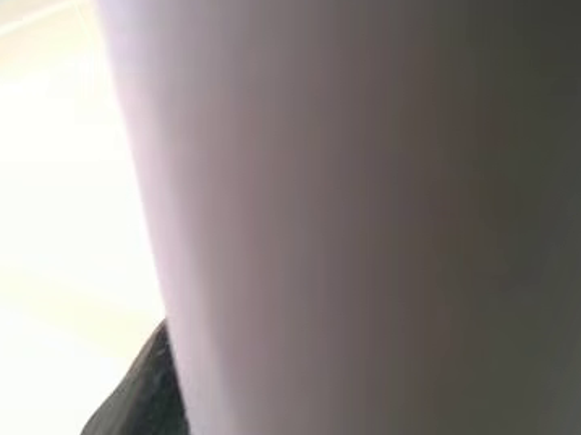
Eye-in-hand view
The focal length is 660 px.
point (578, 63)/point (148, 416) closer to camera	Point (578, 63)
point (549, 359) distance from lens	2.0 inches
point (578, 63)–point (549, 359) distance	0.9 inches
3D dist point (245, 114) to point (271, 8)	0.3 inches
